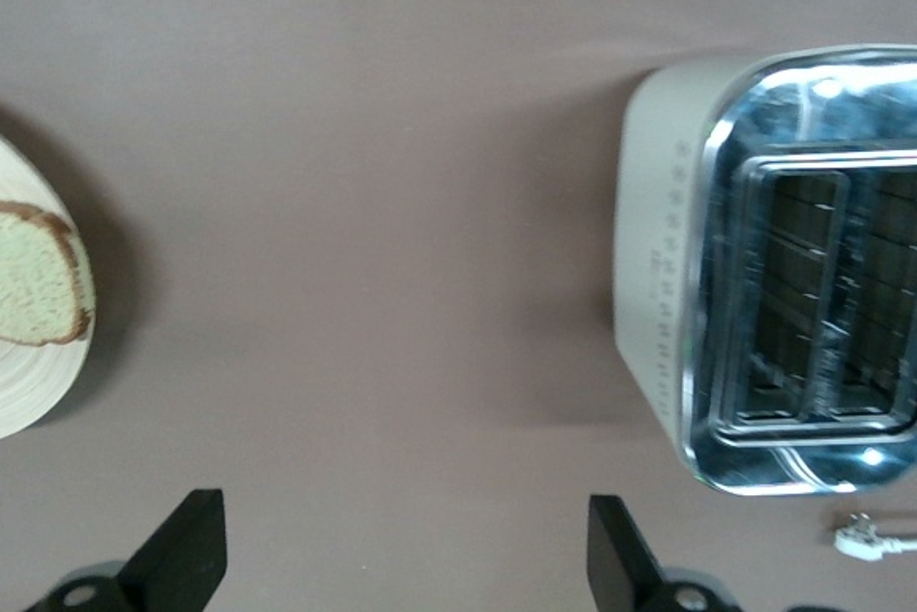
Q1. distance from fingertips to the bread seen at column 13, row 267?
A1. The bread seen at column 13, row 267 is 43.5 cm away.

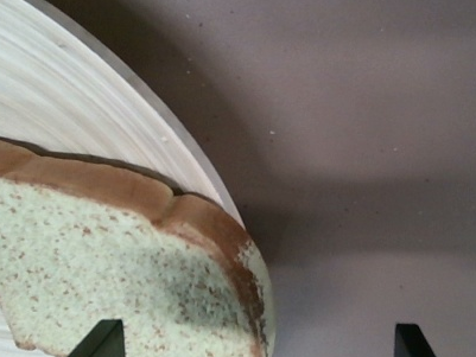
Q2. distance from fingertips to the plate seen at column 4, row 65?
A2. The plate seen at column 4, row 65 is 12.9 cm away.

